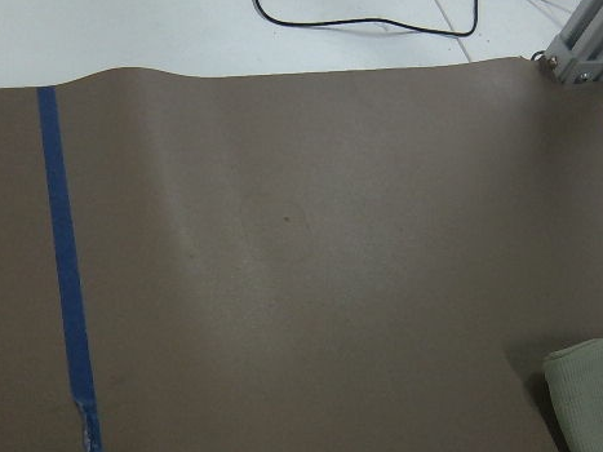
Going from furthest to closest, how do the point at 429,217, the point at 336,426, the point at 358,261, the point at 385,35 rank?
the point at 385,35 > the point at 429,217 > the point at 358,261 > the point at 336,426

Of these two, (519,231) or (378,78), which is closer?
(519,231)

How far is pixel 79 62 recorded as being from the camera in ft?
1.747

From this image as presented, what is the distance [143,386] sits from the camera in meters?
0.284

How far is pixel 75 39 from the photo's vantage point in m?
0.547

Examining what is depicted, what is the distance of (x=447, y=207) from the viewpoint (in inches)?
15.02

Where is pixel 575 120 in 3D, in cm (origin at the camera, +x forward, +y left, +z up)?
(45.2, -20.7, 8.0)

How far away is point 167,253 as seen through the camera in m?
0.325

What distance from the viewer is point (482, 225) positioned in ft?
1.241

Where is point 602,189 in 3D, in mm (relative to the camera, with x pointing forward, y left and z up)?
(418, -212, 26)

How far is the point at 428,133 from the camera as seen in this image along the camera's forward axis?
1.359 ft

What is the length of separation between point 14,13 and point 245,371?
1.398 feet

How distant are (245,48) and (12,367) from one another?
39.3 cm

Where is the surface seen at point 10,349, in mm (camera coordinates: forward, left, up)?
(283, 135, -58)

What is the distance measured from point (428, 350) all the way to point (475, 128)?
18.1 centimetres

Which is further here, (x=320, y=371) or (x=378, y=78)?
(x=378, y=78)

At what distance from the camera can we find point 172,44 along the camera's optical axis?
56.7cm

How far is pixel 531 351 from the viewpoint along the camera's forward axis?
0.334 meters

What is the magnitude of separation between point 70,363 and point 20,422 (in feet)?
0.108

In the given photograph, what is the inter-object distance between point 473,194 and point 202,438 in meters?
0.230

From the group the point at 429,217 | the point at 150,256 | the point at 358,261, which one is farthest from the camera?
the point at 429,217

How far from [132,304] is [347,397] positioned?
4.68 inches

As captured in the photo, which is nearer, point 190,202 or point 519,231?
point 190,202
